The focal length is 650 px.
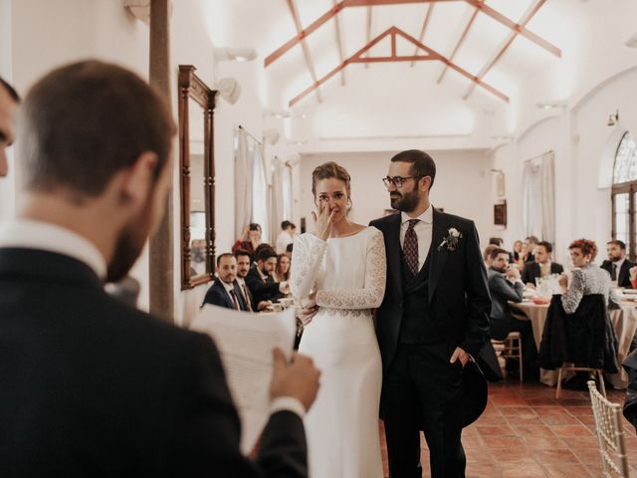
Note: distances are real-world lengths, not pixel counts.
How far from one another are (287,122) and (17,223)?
15604mm

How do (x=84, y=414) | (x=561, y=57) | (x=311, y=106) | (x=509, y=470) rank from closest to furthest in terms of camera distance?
(x=84, y=414) < (x=509, y=470) < (x=561, y=57) < (x=311, y=106)

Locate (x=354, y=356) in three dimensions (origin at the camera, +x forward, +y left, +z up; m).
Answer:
(2.87, -0.16, -0.52)

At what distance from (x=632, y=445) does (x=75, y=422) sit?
15.1 feet

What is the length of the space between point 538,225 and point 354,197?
23.3 feet

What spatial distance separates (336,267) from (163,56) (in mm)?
1722

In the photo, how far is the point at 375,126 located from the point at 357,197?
2245mm

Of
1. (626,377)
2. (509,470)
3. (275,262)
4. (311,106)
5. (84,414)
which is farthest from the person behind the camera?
(311,106)

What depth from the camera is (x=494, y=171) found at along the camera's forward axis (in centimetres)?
1842

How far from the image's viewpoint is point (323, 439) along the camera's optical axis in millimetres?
2861

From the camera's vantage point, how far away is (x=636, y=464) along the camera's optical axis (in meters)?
4.08

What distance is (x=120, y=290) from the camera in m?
1.06

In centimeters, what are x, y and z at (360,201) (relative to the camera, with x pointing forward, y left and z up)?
(1959, -128, 113)

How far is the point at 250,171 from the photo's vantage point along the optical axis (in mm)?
9453

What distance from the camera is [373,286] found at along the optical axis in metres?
2.87

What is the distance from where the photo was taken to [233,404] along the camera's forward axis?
0.79 m

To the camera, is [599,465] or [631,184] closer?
[599,465]

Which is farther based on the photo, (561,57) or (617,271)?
(561,57)

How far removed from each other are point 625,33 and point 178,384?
945cm

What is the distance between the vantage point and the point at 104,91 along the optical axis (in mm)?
810

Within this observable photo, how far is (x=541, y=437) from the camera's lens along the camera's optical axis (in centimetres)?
480

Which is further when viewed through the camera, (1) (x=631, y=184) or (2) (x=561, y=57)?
(2) (x=561, y=57)

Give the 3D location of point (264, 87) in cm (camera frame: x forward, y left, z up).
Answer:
(1162, 97, 272)
